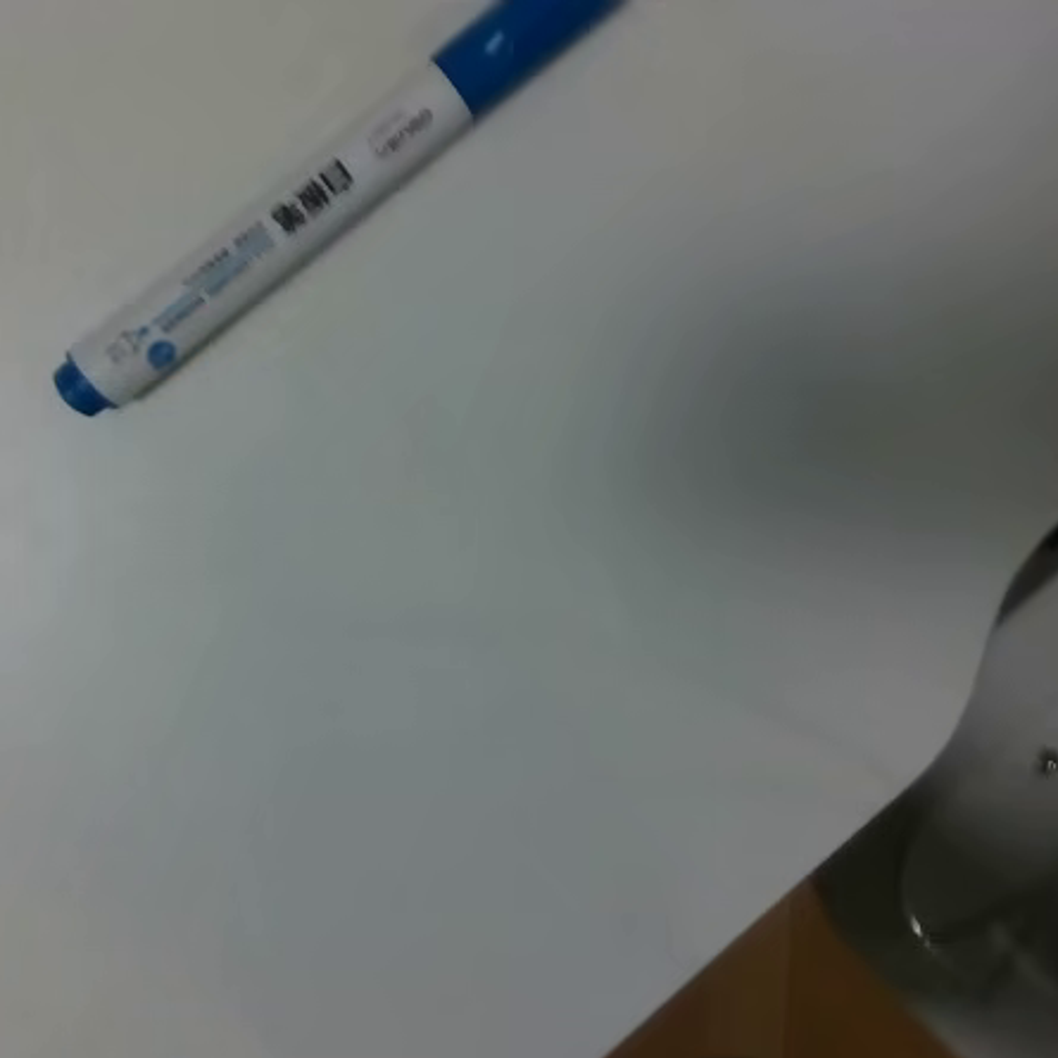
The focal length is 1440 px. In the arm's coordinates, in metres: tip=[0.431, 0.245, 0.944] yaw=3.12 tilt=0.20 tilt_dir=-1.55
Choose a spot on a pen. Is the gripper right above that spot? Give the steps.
Pen: at (307, 203)
Going straight down, the gripper lands at: (468, 525)
Gap right in the image ≈ -0.034 m
Gap up in the image ≈ 0.070 m
Image right, in the arm's axes = (cos(yaw), sin(yaw)) = (cos(3.12), sin(3.12)) = (-1.000, 0.022)
Image up, in the arm's axes = (-sin(yaw), cos(yaw)) = (-0.022, -1.000)
Move = gap right × image right + gap up × image up = -0.034 × (-1.000, 0.022) + 0.070 × (-0.022, -1.000) = (0.032, -0.071) m
Target = tip + move = (0.431, 0.245) + (0.032, -0.071) = (0.463, 0.174) m
Length of the move = √(0.032² + (-0.071)²) = 0.078 m
Lined up (within 0.02 m)? 0.078 ≥ 0.02, so no
